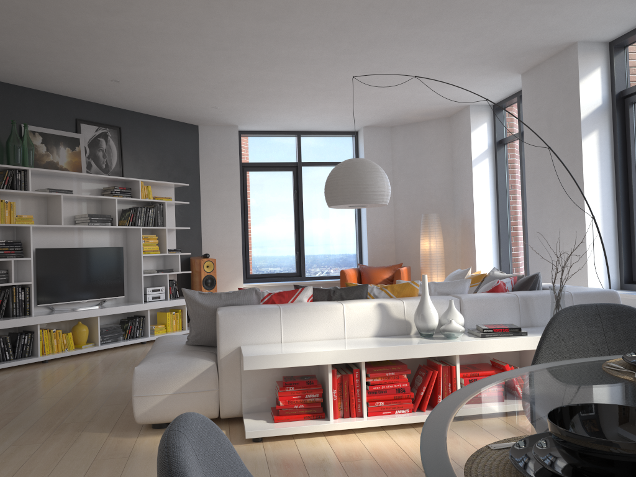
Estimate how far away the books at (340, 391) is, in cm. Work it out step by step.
Opposite edges: (339, 371), (341, 417)
Real span ≈ 28.4 cm
Apparent span = √((341 - 339)² + (417 - 371)²) = 46 px
Focal length ≈ 550 px
Distance = focal length · real span / apparent span = 550 · 28.4 / 46 = 339.6 cm
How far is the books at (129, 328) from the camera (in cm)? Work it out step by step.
Opposite edges: (129, 317), (127, 339)
Real span ≈ 26.8 cm
Apparent span = √((129 - 127)² + (339 - 317)²) = 22 px
Distance = focal length · real span / apparent span = 550 · 26.8 / 22 = 670.0 cm
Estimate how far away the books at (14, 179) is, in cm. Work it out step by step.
Opposite edges: (14, 169), (14, 190)
Real span ≈ 21.6 cm
Apparent span = 190 - 169 = 21 px
Distance = focal length · real span / apparent span = 550 · 21.6 / 21 = 565.7 cm
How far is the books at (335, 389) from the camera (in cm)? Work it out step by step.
Opposite edges: (333, 367), (336, 419)
Real span ≈ 31.8 cm
Apparent span = √((336 - 333)² + (419 - 367)²) = 52 px
Distance = focal length · real span / apparent span = 550 · 31.8 / 52 = 336.3 cm
